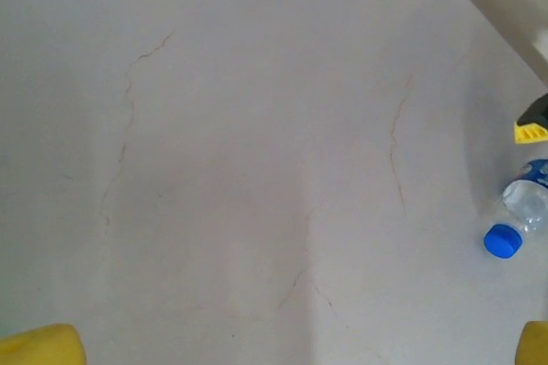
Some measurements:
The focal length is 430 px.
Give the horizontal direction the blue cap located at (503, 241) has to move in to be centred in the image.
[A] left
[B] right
[A]
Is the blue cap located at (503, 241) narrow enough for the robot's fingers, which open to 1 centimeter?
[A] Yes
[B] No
[B]
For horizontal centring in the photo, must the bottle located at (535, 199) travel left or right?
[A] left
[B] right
[A]
